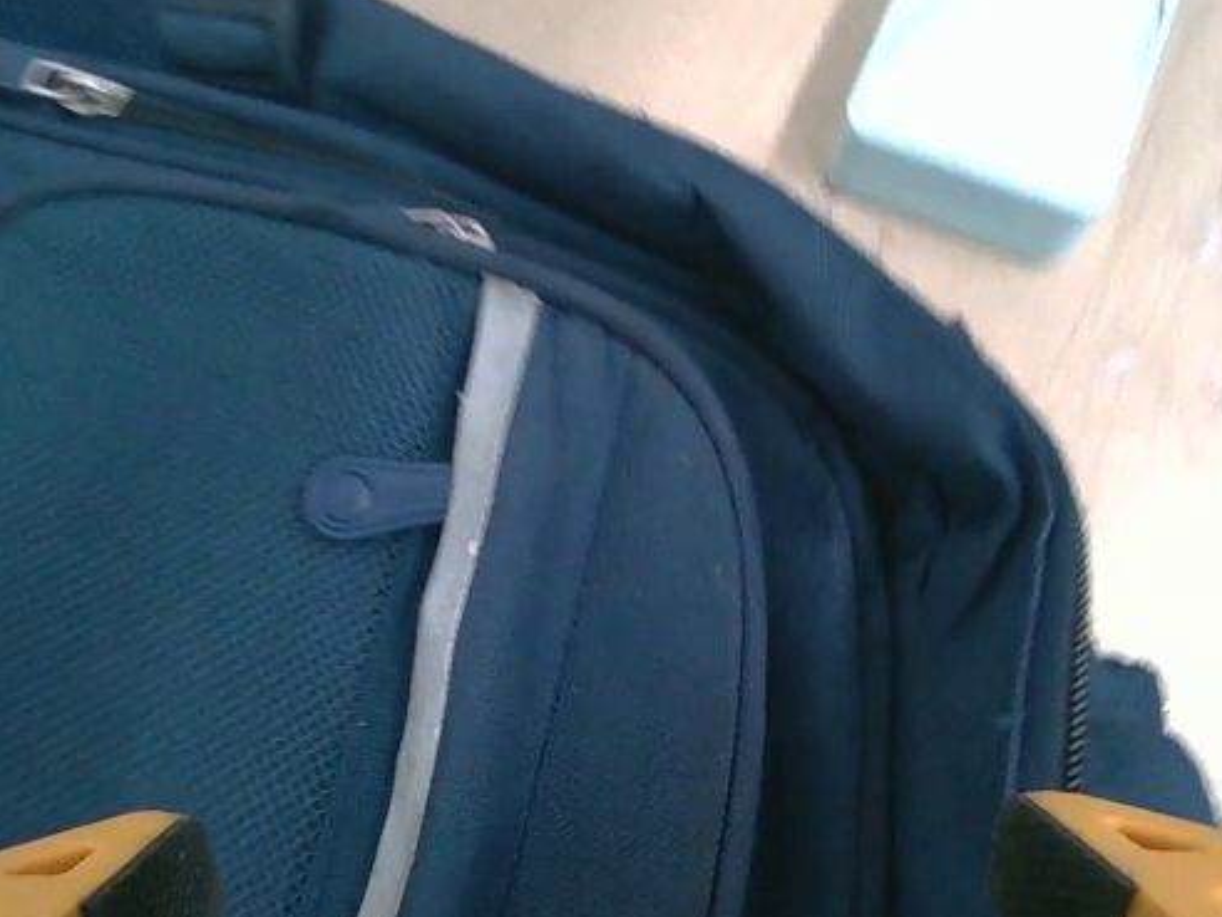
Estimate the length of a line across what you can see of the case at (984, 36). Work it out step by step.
Physical span ~ 6.4 cm
Edge pixels: (890, 2), (1146, 96)
Span in the image = sqrt((1146 - 890)**2 + (96 - 2)**2) = 273 px
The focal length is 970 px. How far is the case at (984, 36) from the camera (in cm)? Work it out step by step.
Distance = focal length * physical span / span in the image = 970 * 6.4 / 273 = 22.7 cm
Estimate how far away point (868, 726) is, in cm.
15.1
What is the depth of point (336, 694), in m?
0.149
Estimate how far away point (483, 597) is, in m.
0.148
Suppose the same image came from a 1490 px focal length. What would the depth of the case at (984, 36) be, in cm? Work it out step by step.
Distance = focal length * physical span / span in the image = 1490 * 6.4 / 273 = 34.9 cm
